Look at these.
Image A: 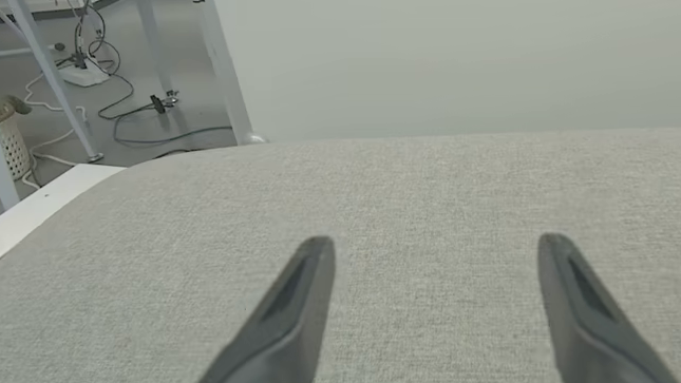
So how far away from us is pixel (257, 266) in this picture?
29.7 cm.
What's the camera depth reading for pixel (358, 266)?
27.8 cm.
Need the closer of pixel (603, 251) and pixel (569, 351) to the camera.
Pixel (569, 351).
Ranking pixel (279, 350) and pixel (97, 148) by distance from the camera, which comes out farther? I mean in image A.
Pixel (97, 148).
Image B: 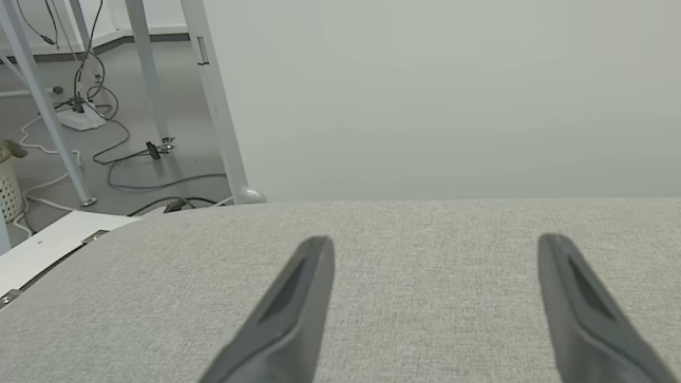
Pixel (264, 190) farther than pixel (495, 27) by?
20.3 cm.
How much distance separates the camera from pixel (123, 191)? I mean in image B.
146.4 cm.
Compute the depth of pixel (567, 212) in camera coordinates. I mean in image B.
38.5 cm.
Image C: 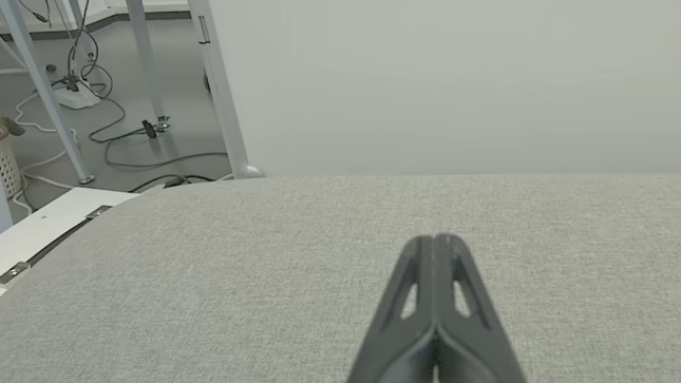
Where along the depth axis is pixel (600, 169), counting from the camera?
64.5 cm.
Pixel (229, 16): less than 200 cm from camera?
Yes.
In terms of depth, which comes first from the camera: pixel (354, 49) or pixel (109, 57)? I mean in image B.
Pixel (354, 49).
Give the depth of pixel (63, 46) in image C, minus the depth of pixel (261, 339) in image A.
242.8 cm.
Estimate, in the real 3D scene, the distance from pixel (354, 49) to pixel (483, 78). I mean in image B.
15.7 cm.
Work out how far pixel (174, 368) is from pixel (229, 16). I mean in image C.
50.2 cm.
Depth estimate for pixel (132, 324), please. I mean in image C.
33.7 cm.
